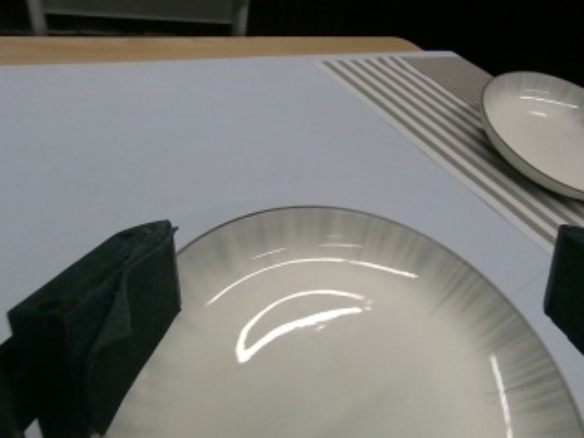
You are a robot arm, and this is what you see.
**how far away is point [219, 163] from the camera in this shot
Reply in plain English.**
28.9 cm.

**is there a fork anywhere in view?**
No, none visible

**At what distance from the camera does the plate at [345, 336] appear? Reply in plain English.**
The depth is 19.7 cm.

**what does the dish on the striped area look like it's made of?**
Glazed ceramic

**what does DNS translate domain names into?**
IP addresses

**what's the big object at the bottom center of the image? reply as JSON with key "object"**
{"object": "plate"}

